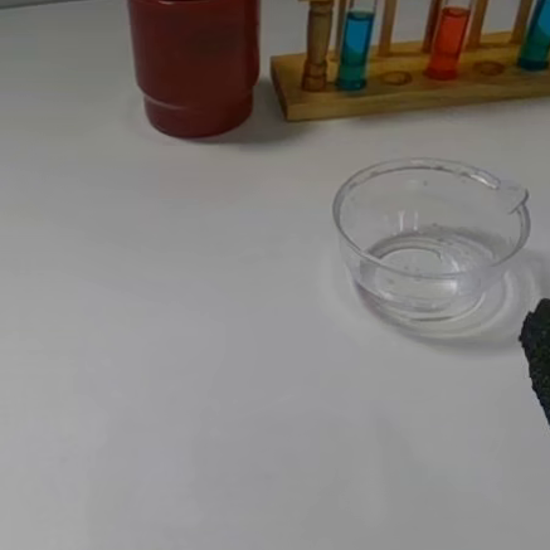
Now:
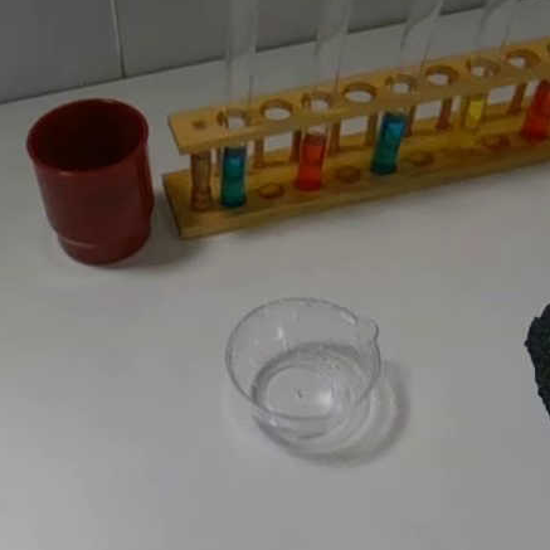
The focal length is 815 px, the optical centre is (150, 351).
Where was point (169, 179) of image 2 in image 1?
[278, 61]
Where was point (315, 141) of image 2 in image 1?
[455, 16]
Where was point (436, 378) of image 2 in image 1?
out of view
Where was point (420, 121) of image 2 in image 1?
out of view
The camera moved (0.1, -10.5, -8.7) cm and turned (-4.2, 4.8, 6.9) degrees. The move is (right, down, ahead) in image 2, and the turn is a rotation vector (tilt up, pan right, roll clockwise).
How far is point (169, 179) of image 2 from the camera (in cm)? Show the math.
In image 1: (278, 61)
Lens distortion: small
Without the rotation = (278, 61) rotated by (4.2, -4.8, -6.9) degrees = (172, -15)
Disparity in y = -15 - 179 = -194 px
Pixels from centre = -15 - 351 = -366 px
Depth = (focal length * move down - pixels from centre * move ahead) / disparity = (815 * (-10.5) - (-366) * (-8.7)) / (-194) = (-8557.5 - 3184.2) / (-194) = -11741.7 / (-194) = 60.5 cm
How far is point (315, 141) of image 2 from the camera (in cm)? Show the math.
In image 1: (455, 16)
Lens distortion: small
Without the rotation = (455, 16) rotated by (4.2, -4.8, -6.9) degrees = (343, -77)
Disparity in y = -77 - 141 = -218 px
Pixels from centre = -77 - 351 = -428 px
Depth = (focal length * move down - pixels from centre * move ahead) / disparity = (815 * (-10.5) - (-428) * (-8.7)) / (-218) = (-8557.5 - 3723.6) / (-218) = -12281.1 / (-218) = 56.3 cm
